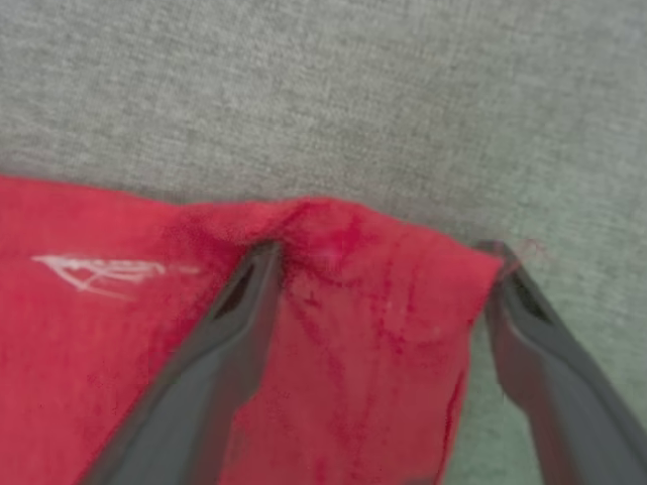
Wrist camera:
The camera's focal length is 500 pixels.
Measure how far pixel (498, 256) and pixel (201, 425) are from each other. Give it in m. A rough figure will do. Just the number.
0.06
Measure how far pixel (438, 197) and pixel (87, 247) are from each other. Give it in m. A rough figure will do. Just the number.
0.07
Measure how far pixel (645, 450) and pixel (35, 370) are from each other. Give it in m. A rough figure will do. Just the number.
0.10
Does the gap between the lens and pixel (498, 256) exceed 0.2 metres? (Y/N)
N
what depth is pixel (35, 370) at
Give it in m. A rough figure will do. Just the number.
0.10
Where along the depth axis is pixel (201, 425), counting from the camera in m? A rough figure will do. Just the number.
0.07
I'd like the distance from the camera to pixel (438, 197). Give it in m. A rough figure will do. Just the number.
0.10
How far off is pixel (87, 247) from whoever took this picture in m? A rough figure will do. Just the number.
0.10
